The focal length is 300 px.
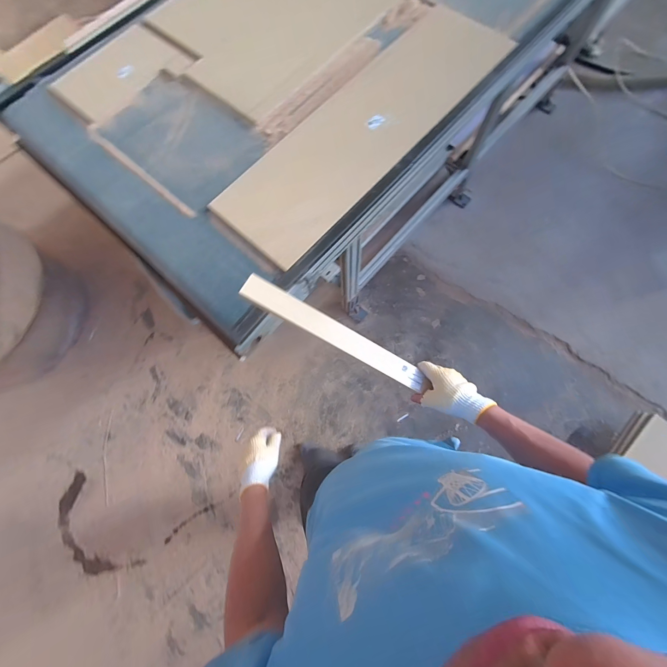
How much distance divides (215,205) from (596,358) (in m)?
1.804

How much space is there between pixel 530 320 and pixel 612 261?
556 mm

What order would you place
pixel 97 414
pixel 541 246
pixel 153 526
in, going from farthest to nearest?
pixel 541 246 → pixel 97 414 → pixel 153 526

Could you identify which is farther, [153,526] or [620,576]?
[153,526]

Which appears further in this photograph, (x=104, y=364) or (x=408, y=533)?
(x=104, y=364)

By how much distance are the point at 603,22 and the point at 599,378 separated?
2043mm

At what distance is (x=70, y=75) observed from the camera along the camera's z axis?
1.065 metres

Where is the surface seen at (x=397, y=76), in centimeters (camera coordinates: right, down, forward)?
(23.0, -91.9, 108.4)

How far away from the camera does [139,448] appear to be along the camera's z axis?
1472mm

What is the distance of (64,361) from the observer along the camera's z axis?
1.564 meters

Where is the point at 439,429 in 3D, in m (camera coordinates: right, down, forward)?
(0.502, 0.452, 1.430)

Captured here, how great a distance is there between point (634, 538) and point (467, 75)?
4.574ft

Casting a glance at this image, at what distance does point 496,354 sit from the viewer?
152.8cm

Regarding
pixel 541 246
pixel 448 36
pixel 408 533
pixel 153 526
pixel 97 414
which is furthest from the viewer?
pixel 541 246

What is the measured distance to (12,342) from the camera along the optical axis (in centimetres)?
130.6

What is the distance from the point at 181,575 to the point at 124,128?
1760 mm

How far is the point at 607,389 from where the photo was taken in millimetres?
1431

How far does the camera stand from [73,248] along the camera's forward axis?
1.640 meters

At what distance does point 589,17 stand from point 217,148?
1.973m

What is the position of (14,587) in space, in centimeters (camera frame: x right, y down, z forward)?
(-136.5, 108.7, 129.4)

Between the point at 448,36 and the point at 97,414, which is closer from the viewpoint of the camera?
the point at 448,36

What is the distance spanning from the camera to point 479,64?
1.051 metres

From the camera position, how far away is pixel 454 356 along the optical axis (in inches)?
60.84
